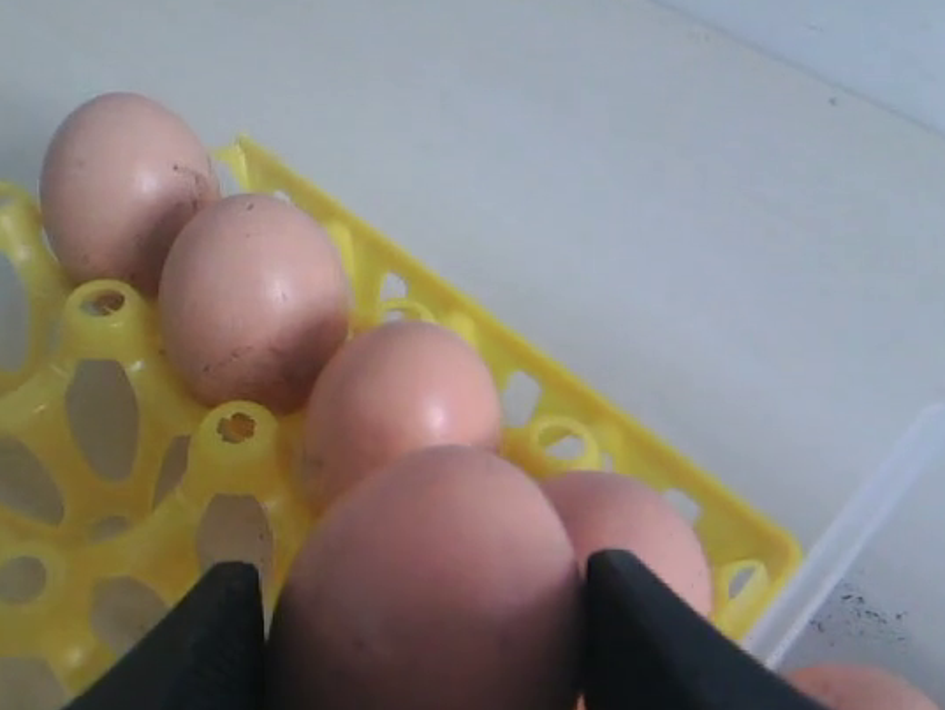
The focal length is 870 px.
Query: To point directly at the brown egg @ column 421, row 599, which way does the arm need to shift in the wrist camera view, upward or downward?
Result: up
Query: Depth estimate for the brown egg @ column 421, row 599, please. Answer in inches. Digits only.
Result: 3.9
